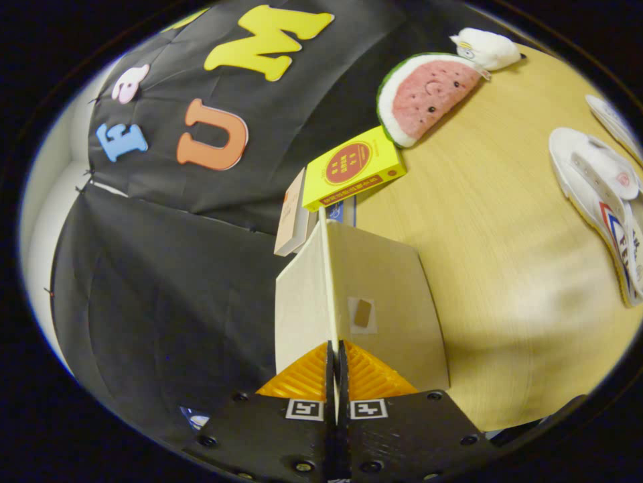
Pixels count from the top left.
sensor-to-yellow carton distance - 0.45 m
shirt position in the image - no shirt visible
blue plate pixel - not in view
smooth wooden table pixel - x=497, y=255
